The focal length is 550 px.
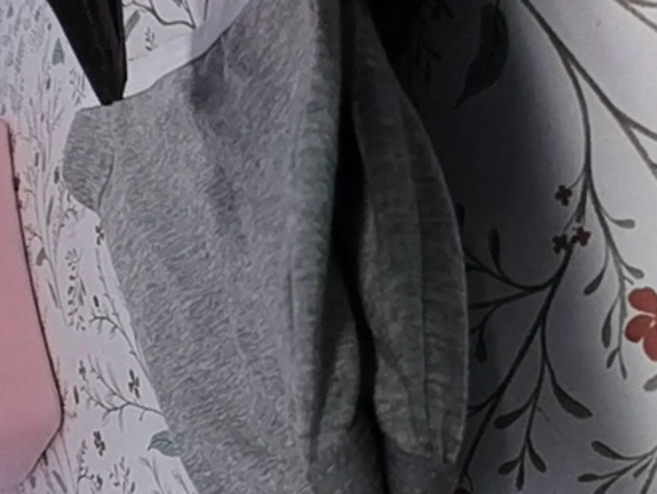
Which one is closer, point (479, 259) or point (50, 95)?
point (479, 259)

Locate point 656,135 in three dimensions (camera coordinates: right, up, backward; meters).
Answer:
(0.069, 0.024, -0.100)

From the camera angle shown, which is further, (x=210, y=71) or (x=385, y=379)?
(x=210, y=71)

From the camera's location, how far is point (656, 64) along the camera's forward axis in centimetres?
9.9

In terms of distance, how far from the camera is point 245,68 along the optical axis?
0.174 metres

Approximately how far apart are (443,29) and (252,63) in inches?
2.55

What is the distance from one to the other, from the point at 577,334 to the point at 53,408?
348 millimetres

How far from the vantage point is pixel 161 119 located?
212 millimetres

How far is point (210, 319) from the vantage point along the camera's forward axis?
0.610 feet

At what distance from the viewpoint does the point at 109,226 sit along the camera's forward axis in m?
0.233

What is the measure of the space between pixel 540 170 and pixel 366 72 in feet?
0.152

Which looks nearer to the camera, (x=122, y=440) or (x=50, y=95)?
(x=122, y=440)

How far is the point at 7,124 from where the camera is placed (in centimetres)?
44.0

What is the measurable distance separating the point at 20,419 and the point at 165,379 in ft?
0.649

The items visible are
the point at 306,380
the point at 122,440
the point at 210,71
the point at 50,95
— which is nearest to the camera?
the point at 306,380

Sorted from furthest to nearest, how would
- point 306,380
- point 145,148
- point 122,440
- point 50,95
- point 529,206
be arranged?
point 50,95 → point 122,440 → point 145,148 → point 529,206 → point 306,380

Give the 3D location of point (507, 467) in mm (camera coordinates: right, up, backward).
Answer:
(44, -56, -126)

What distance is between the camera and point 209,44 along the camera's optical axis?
8.04 inches

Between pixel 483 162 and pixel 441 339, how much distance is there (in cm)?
6.2

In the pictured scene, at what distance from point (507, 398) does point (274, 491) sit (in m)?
0.083

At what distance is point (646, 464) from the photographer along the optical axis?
0.101 m

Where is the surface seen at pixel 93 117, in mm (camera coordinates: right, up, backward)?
(-112, 61, -240)

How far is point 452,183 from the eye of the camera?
0.446 feet
